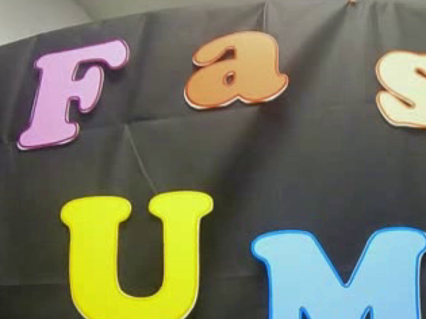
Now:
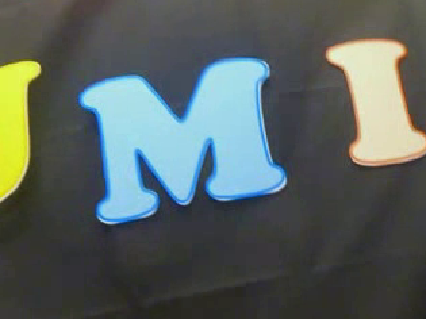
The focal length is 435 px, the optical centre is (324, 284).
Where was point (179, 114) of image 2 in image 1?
[344, 278]
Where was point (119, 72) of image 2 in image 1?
[290, 224]
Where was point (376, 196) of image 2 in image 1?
out of view
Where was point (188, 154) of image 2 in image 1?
out of view
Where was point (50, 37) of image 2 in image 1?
[221, 166]
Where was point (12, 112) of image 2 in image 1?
[184, 245]
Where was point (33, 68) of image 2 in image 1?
[205, 202]
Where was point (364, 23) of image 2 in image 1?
out of view
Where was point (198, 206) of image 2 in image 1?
out of view
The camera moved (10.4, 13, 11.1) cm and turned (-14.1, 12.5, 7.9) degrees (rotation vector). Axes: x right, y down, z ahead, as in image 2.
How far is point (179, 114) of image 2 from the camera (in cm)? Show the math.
Same point in image 1: (344, 278)
Lens distortion: too large to triangulate
Estimated depth: about 69.1 cm
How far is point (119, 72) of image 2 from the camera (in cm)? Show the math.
Same point in image 1: (290, 224)
Lens distortion: too large to triangulate
Estimated depth: about 63.8 cm
